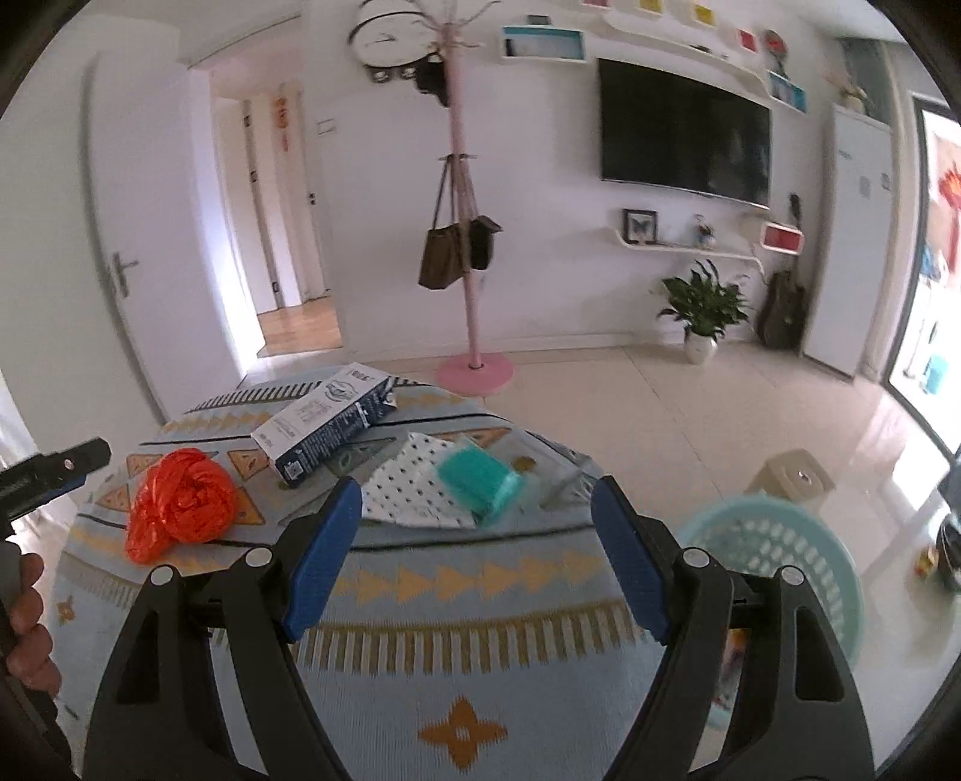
- With x increasing rightward, is the step dx from the blue-and-white carton at pixel <328, 424> to the image centre positive?
- Yes.
- To put the teal perforated basket at pixel <775, 565> dead centre, is aiming the camera a bit more to the left the correct fix?
- No.
